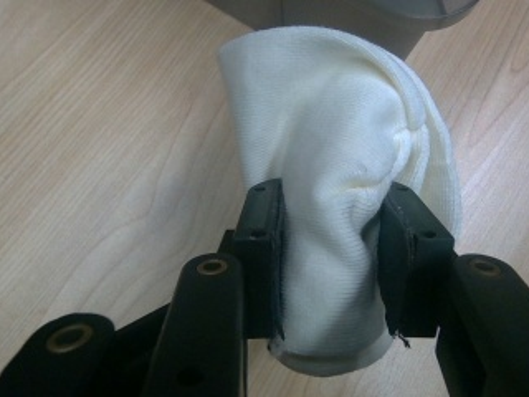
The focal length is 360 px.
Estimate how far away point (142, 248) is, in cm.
17.6
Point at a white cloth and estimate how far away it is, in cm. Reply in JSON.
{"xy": [341, 128], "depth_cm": 9.1}
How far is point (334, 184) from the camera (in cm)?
8.8
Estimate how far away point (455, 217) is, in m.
0.10
